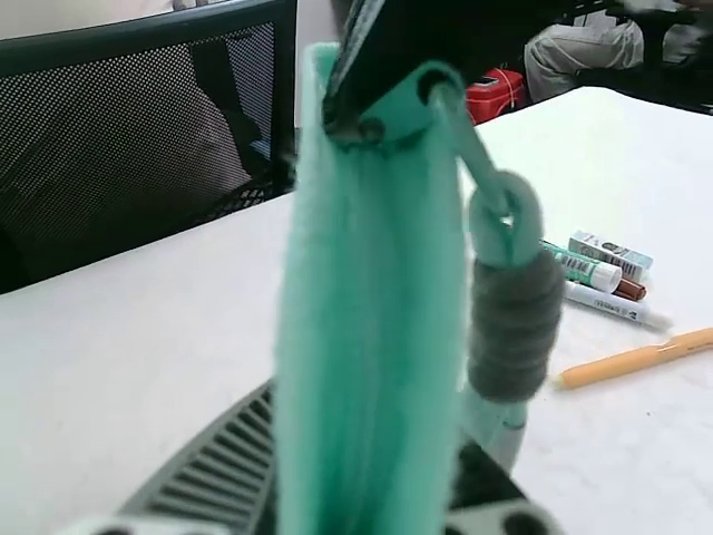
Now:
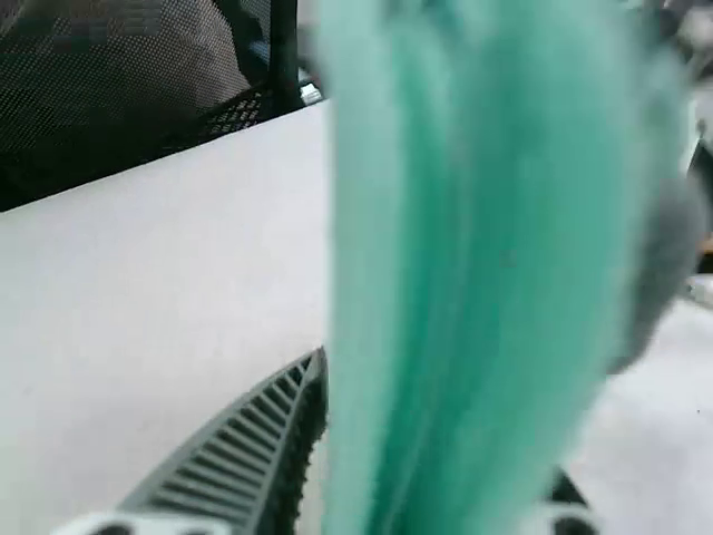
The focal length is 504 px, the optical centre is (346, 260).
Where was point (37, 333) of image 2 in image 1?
[79, 364]
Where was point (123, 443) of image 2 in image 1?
[150, 450]
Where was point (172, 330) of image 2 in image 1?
[195, 358]
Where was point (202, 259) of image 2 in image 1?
[223, 302]
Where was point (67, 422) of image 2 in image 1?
[102, 435]
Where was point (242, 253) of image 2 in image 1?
[257, 297]
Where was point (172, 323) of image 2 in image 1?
[195, 353]
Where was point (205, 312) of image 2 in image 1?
[224, 344]
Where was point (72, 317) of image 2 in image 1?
[110, 350]
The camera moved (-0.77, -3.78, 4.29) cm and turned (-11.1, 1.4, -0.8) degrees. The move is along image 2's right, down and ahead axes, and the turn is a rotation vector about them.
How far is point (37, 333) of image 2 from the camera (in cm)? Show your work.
Same point in image 1: (79, 364)
Lens distortion: small
Without the rotation = (79, 364) rotated by (11.1, -1.4, 0.8) degrees = (68, 262)
Shift in y = 262 − 333 = -71 px
Pixels from centre = 262 − 260 = 2 px
Depth = (focal length × move down − pixels from centre × move ahead) ÷ shift = (504 × (-3.78) − 2 × 4.29) ÷ (-71) = (-1905.12 − 8.58) ÷ (-71) = -1913.7 ÷ (-71) = 27.0 cm
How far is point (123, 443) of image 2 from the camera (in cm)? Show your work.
Same point in image 1: (150, 450)
Lens distortion: small
Without the rotation = (150, 450) rotated by (11.1, -1.4, 0.8) degrees = (144, 343)
Shift in y = 343 − 443 = -100 px
Pixels from centre = 343 − 260 = 83 px
Depth = (focal length × move down − pixels from centre × move ahead) ÷ shift = (504 × (-3.78) − 83 × 4.29) ÷ (-100) = (-1905.12 − 356.07) ÷ (-100) = -2261.19 ÷ (-100) = 22.6 cm
